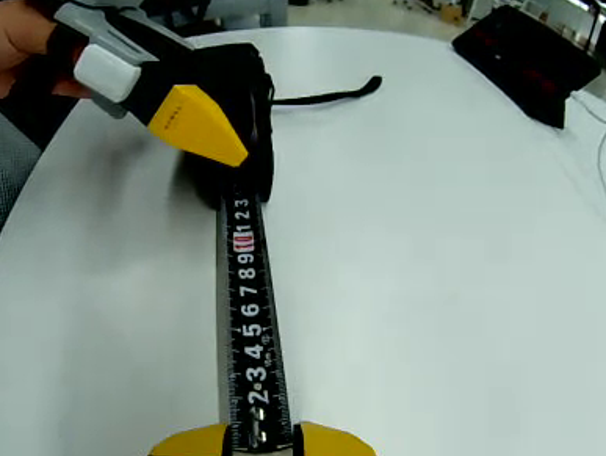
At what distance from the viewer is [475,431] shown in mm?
127

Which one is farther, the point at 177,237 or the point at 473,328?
the point at 177,237

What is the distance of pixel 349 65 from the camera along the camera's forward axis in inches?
13.93

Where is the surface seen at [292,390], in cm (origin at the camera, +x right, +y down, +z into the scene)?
(-0.4, 7.4, 13.9)

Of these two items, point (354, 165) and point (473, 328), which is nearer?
point (473, 328)

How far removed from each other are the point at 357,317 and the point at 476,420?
8.6 centimetres

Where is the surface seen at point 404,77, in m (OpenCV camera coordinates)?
(0.121, -0.175, 0.346)

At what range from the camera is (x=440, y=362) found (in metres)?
0.15

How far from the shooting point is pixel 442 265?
0.613 ft

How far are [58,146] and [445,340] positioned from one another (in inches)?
14.09

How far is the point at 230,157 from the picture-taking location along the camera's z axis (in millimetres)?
161

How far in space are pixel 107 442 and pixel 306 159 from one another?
0.714 feet

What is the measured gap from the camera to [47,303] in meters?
0.15

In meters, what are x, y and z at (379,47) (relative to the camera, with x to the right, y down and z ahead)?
(0.111, -0.251, 0.405)

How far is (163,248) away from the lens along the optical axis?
7.21 inches

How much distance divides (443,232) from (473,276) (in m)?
0.04

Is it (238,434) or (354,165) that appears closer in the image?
(238,434)

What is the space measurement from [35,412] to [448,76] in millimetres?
511

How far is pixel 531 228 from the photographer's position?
0.703ft

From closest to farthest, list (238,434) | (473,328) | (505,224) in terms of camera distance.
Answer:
(238,434) < (473,328) < (505,224)

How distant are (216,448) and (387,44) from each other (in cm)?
49.9

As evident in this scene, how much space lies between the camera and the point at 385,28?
256.6 centimetres

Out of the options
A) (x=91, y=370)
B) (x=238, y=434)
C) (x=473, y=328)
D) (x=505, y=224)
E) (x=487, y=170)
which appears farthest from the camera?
(x=487, y=170)
